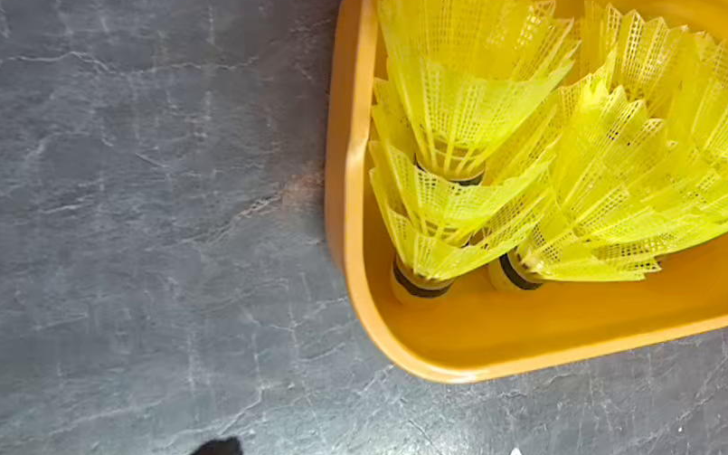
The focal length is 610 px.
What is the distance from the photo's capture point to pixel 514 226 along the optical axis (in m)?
0.210

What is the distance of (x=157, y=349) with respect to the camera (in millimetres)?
251

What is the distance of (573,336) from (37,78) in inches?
8.02

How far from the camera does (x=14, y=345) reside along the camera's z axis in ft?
0.778

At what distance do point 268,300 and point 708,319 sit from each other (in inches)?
7.58

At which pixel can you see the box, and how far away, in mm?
(527, 356), 228 mm

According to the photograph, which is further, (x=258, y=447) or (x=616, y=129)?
(x=258, y=447)

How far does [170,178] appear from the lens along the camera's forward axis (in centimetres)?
24.1

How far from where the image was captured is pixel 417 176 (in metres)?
0.186

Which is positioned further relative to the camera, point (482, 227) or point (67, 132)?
point (67, 132)

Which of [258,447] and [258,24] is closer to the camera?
[258,24]

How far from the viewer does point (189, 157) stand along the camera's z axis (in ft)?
0.794

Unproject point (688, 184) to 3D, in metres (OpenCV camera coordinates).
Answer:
(0.130, -0.014, 0.223)

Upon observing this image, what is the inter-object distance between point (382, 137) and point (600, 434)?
0.776 ft

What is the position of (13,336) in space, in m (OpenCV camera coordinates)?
(-0.102, 0.028, 0.236)

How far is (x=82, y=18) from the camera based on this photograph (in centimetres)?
22.3

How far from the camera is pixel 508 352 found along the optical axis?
231mm

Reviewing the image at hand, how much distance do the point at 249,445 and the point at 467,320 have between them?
91 mm
